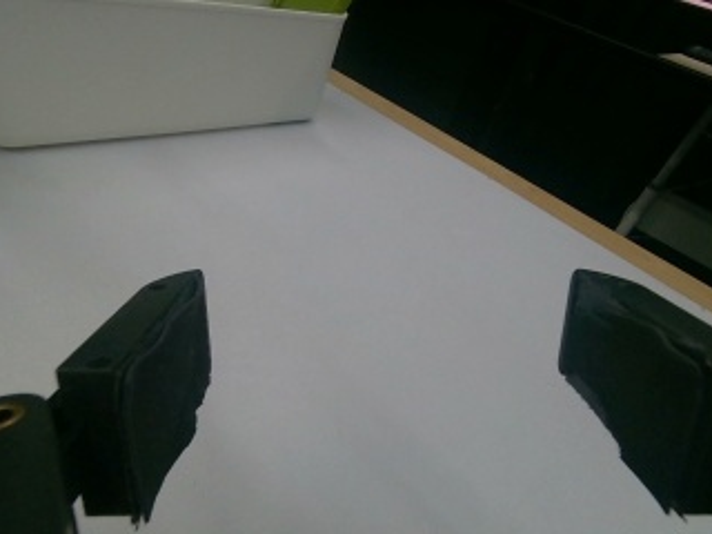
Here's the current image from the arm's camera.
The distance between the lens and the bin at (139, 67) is 304 mm.
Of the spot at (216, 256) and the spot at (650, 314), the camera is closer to the spot at (650, 314).
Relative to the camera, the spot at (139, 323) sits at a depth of 73 mm.
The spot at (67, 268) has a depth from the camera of 229 mm.
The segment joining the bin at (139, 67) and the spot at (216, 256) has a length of 142 mm.
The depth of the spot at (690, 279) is 447 mm.
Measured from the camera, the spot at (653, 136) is 1491 mm away.
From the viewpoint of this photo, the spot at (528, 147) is 1708 mm away.
